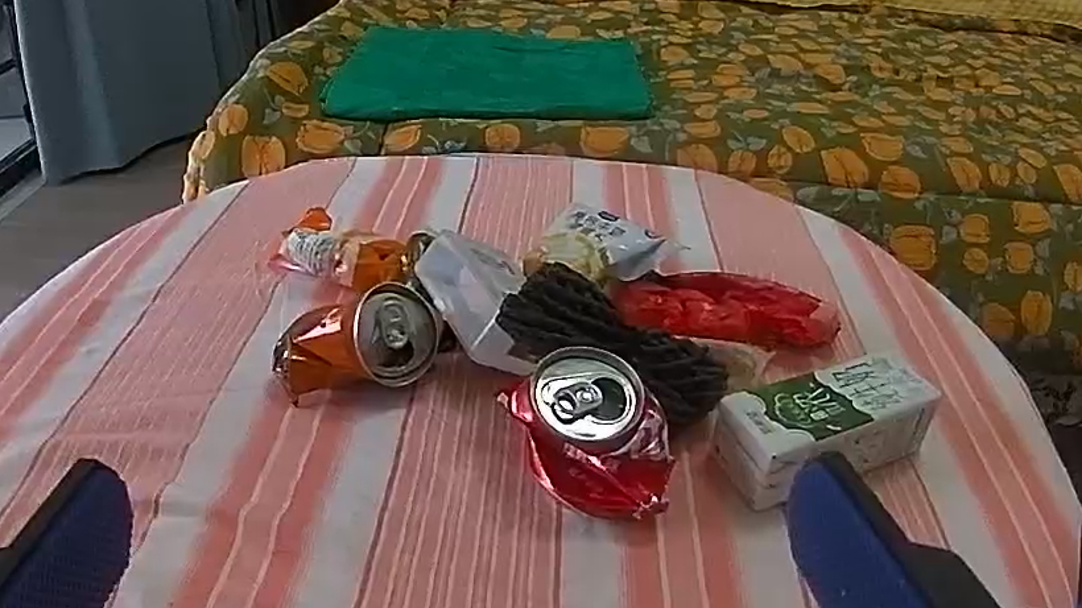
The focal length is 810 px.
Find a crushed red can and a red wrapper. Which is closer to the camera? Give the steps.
Crushed red can: at (597, 427), depth ≈ 35.3 cm
Red wrapper: at (700, 302), depth ≈ 46.7 cm
Depths: 35.3 < 46.7
Closer to the camera: crushed red can
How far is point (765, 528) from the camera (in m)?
0.350
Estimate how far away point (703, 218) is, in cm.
63.3
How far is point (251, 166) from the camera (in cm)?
77.5
